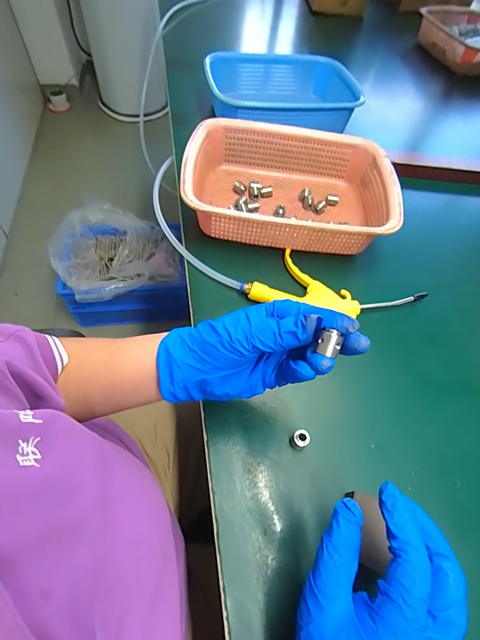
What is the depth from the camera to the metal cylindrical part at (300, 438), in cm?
33.5
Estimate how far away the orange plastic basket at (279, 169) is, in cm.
49.8
